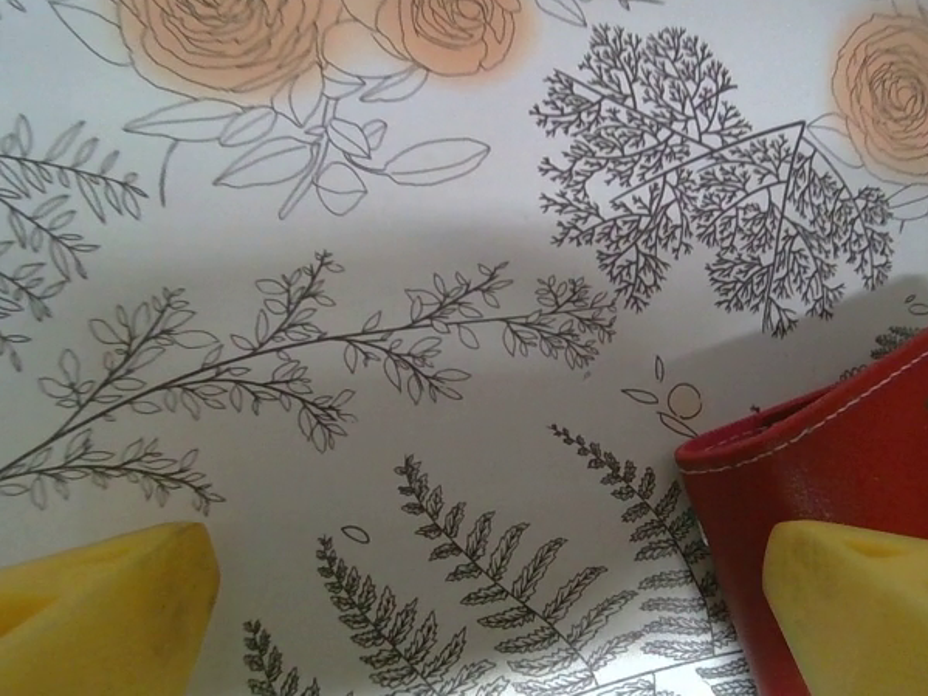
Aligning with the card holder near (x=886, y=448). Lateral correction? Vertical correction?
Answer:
right by 6.8 cm, up by 0.5 cm
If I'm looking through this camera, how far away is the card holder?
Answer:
~10.8 cm
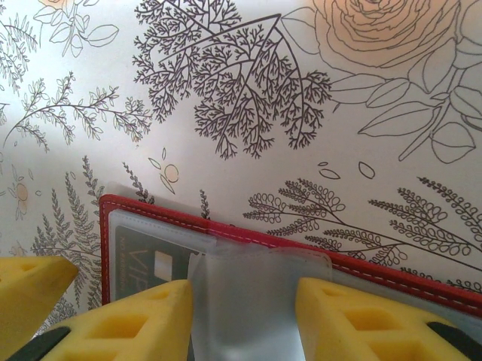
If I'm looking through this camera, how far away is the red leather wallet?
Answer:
~7.4 cm
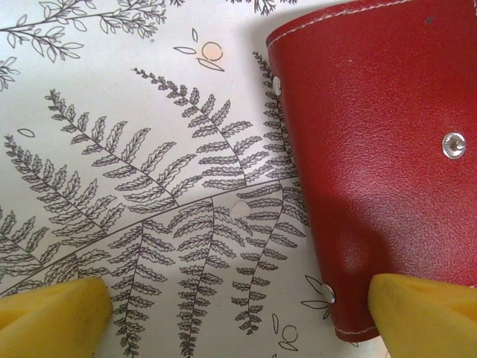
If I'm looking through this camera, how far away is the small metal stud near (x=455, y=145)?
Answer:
~9.3 cm
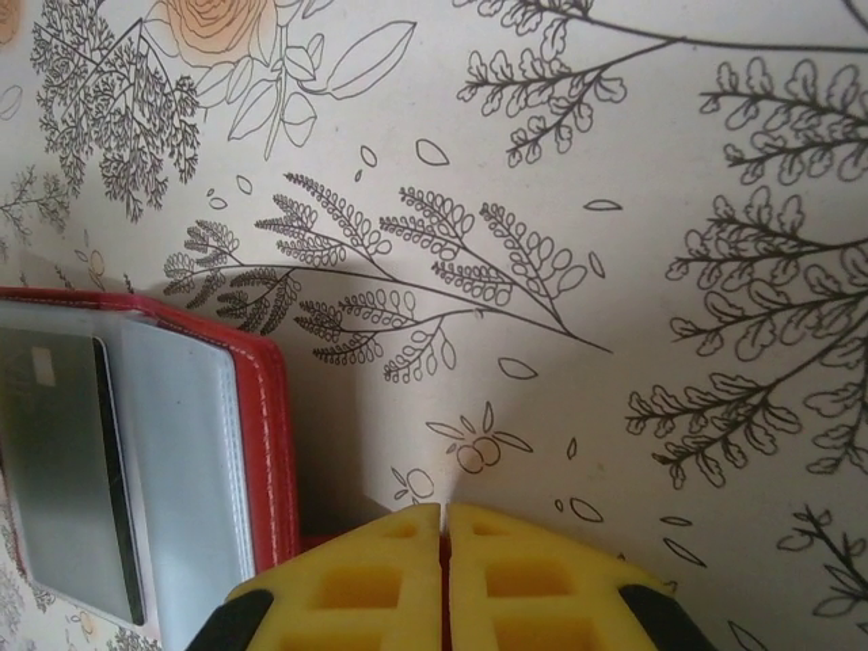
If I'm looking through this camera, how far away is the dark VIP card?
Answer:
~14.0 cm
